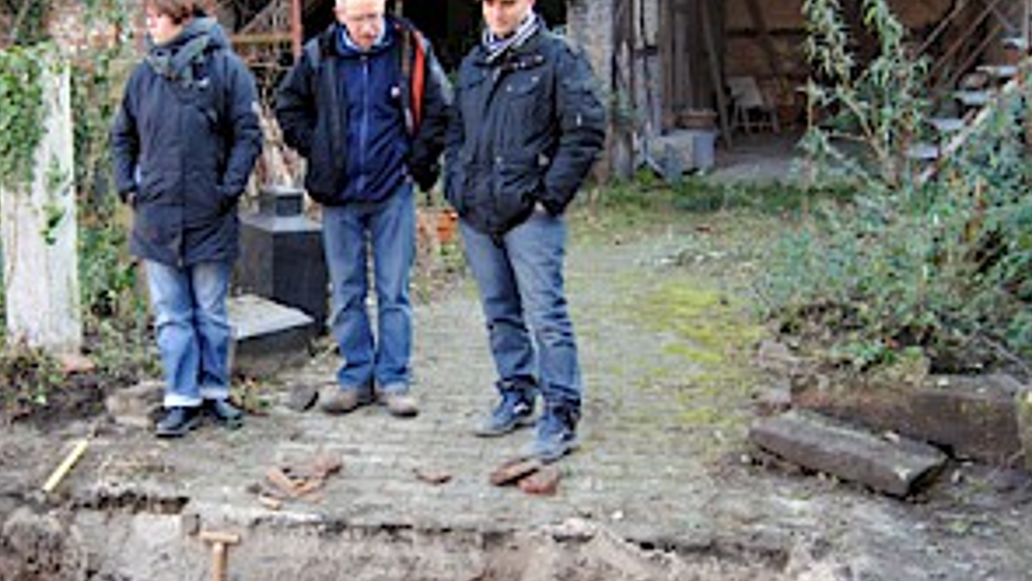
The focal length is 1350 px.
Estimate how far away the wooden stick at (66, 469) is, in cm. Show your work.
Edges: (88, 437), (44, 493)
Real size ≈ 30.1 cm
Size in the image = sqrt((88 - 44)^2 + (493 - 437)^2) = 71 px
Depth = focal length * real size / size in the image = 1350 * 30.1 / 71 = 572.3 cm
